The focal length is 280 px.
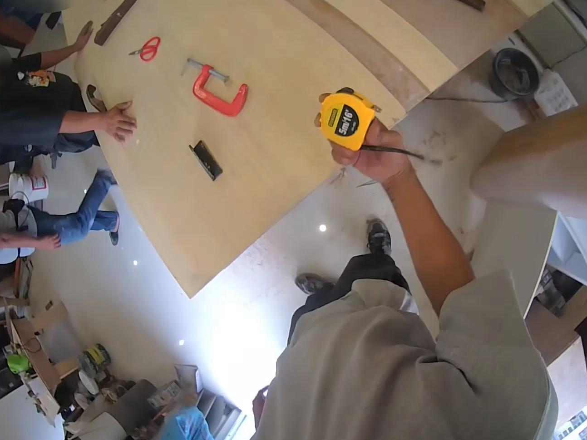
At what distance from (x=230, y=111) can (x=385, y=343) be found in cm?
61.6

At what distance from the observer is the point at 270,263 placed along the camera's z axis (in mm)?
1567

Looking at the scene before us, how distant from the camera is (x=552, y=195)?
0.624 m

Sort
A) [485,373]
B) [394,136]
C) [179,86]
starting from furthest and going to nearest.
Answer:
[179,86]
[394,136]
[485,373]

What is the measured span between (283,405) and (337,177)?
1.234 m

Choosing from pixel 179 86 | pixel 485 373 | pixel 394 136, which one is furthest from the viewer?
pixel 179 86

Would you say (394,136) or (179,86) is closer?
(394,136)

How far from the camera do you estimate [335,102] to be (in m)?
0.329

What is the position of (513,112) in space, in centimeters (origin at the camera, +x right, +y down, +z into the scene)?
(118.1, -60.9, 108.2)

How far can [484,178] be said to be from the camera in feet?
3.470

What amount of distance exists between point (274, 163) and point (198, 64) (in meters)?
0.383

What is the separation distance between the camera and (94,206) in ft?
4.953

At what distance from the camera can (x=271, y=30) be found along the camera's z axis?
0.603 m

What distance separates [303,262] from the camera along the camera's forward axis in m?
1.508

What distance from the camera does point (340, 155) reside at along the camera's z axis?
378 mm

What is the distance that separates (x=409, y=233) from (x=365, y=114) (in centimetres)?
20.0

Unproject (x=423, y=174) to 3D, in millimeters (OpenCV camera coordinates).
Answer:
(647, -231, 1272)

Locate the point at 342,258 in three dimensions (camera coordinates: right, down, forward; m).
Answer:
(0.250, 0.200, 1.410)

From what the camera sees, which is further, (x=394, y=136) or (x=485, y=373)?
(x=394, y=136)

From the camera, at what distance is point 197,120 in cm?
68.6

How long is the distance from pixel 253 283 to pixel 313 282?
0.392 m

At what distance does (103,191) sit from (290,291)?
1.410 metres
